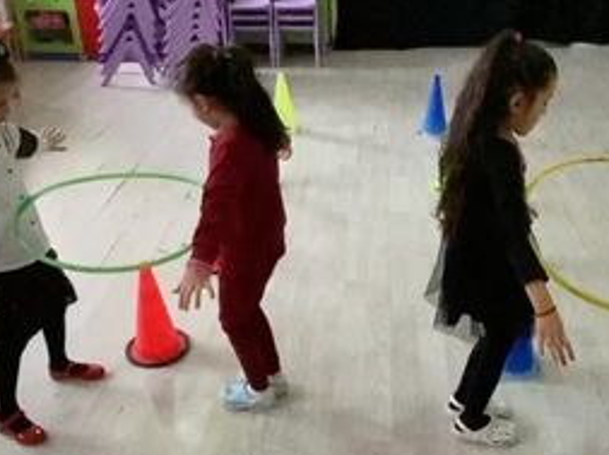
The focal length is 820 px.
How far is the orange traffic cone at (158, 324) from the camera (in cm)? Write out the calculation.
Endpoints: (153, 269), (137, 367)
Physical size ≈ 30.9 cm
Size in pixels = √((153 - 137)² + (367 - 269)²) = 99 px
Depth = focal length × physical size / size in pixels = 820 × 30.9 / 99 = 255.9 cm
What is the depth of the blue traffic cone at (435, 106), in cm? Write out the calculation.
Endpoints: (440, 74), (425, 136)
Physical size ≈ 33.7 cm
Size in pixels = √((440 - 425)² + (136 - 74)²) = 64 px
Depth = focal length × physical size / size in pixels = 820 × 33.7 / 64 = 431.8 cm
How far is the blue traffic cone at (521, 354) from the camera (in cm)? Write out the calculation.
Endpoints: (523, 336), (523, 380)
Physical size ≈ 13.6 cm
Size in pixels = 380 - 336 = 44 px
Depth = focal length × physical size / size in pixels = 820 × 13.6 / 44 = 253.5 cm
